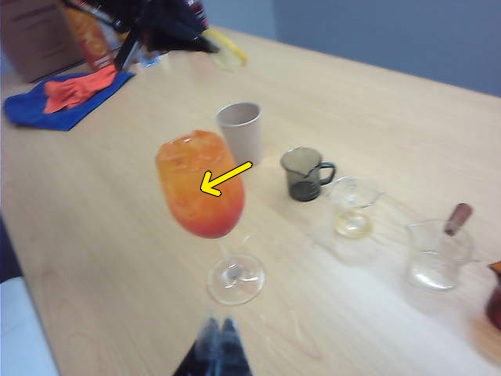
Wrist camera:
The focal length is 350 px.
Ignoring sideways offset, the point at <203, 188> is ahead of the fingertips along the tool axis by 19.9 centimetres.
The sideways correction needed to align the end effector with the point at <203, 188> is 4.0 centimetres to the left.
